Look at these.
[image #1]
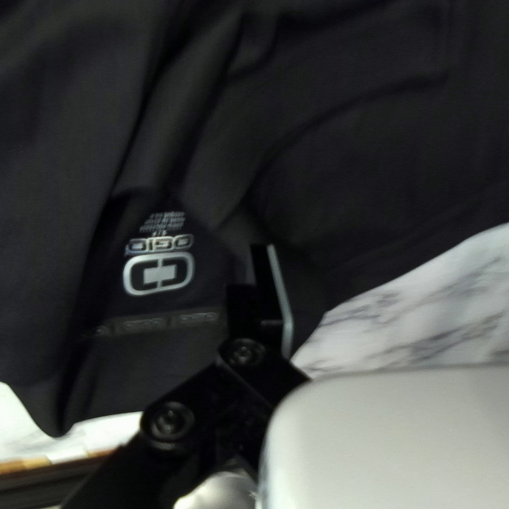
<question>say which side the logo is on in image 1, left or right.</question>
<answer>left</answer>
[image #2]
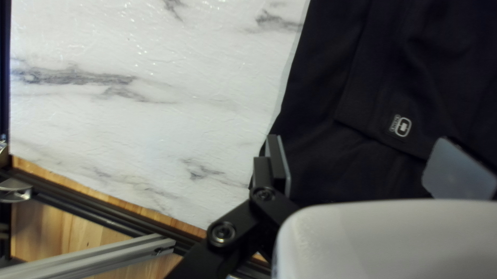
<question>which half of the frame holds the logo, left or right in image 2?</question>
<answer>right</answer>
